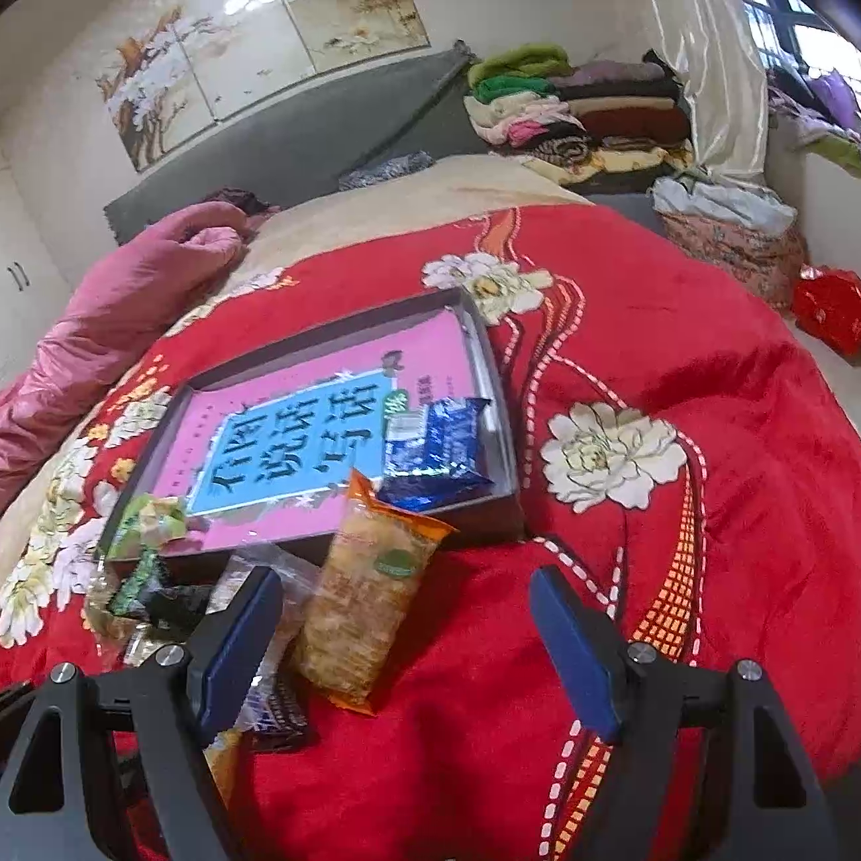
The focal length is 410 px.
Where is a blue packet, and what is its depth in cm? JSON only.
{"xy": [437, 448], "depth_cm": 20.6}
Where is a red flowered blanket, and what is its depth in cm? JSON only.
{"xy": [712, 411], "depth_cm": 20.0}
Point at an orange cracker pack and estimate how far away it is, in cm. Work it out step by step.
Location: (371, 593)
Endpoints: (320, 576), (405, 614)
Size in pixels = sqrt((405 - 320)**2 + (614 - 576)**2) = 93 px
Actual size ~ 3.8 cm
Depth = focal length * actual size / size in pixels = 410 * 3.8 / 93 = 16.8 cm
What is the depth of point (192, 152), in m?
1.481
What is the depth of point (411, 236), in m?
0.571
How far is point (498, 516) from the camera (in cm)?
17.8
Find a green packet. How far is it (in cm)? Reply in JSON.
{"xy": [152, 524], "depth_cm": 24.4}
